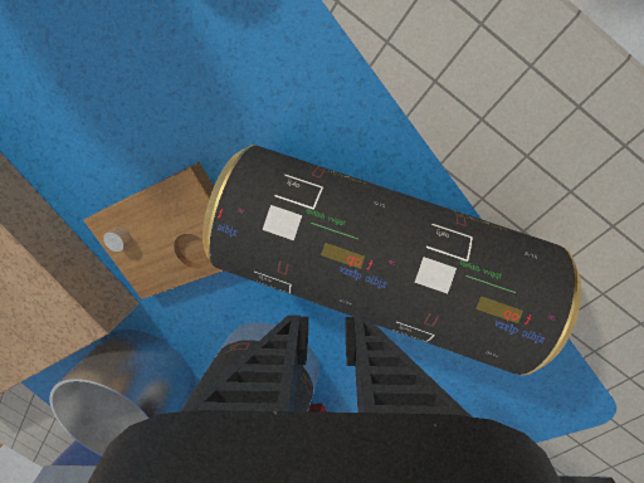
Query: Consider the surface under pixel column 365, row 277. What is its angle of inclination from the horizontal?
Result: 11 deg
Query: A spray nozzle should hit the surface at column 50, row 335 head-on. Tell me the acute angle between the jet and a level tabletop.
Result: 90 deg
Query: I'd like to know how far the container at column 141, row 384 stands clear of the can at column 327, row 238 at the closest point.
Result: 10.8cm
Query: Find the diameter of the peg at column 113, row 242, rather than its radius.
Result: 1.1cm
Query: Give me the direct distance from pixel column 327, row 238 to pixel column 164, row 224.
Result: 10.4cm
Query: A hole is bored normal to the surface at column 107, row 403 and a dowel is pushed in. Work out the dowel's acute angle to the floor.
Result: 0 deg
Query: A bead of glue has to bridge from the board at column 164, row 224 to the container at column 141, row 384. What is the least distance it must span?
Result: 3.6cm
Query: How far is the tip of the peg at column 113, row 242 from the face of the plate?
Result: 0.7cm
